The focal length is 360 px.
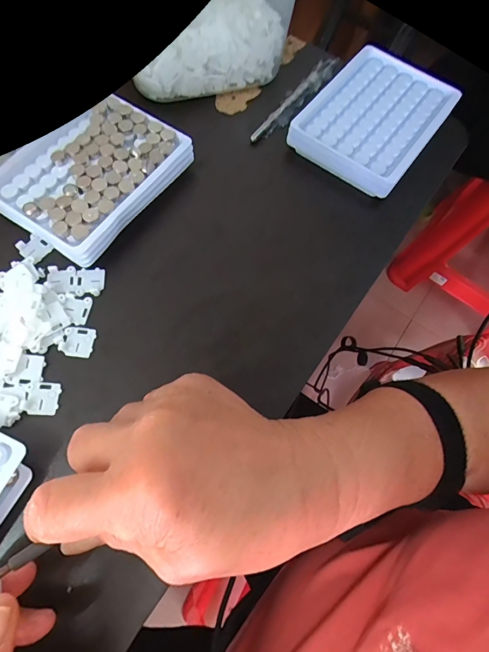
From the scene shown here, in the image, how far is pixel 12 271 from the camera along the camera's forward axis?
0.258 metres

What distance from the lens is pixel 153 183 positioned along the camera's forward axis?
276mm

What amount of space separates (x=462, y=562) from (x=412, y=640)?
4.6cm

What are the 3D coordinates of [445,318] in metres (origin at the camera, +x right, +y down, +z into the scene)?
(0.593, -0.023, 1.075)

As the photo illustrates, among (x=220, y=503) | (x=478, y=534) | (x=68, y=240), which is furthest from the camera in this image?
(x=68, y=240)

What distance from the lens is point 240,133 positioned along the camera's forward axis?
0.330 meters

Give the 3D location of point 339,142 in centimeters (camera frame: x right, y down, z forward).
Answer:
(7.8, -15.0, 29.8)

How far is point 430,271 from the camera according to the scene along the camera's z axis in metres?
1.023

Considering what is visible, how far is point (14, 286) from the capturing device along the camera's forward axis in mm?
250

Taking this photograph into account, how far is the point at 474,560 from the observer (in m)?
0.189

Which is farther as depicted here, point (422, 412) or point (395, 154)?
point (395, 154)

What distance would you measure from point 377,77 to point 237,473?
14.04 inches

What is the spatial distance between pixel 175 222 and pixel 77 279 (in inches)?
3.46

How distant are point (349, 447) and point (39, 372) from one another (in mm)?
198

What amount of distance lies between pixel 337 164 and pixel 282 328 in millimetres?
148

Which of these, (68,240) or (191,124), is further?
(191,124)

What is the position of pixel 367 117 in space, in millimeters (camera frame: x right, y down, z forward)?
(103, -176, 306)

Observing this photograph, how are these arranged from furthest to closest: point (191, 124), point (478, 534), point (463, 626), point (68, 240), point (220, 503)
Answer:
1. point (191, 124)
2. point (68, 240)
3. point (478, 534)
4. point (463, 626)
5. point (220, 503)

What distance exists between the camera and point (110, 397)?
0.238 metres

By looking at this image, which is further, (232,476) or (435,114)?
(435,114)

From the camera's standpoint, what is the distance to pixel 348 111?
1.010ft

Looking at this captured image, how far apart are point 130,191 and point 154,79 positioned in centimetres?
11.8

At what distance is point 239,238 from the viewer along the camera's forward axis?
0.281 m
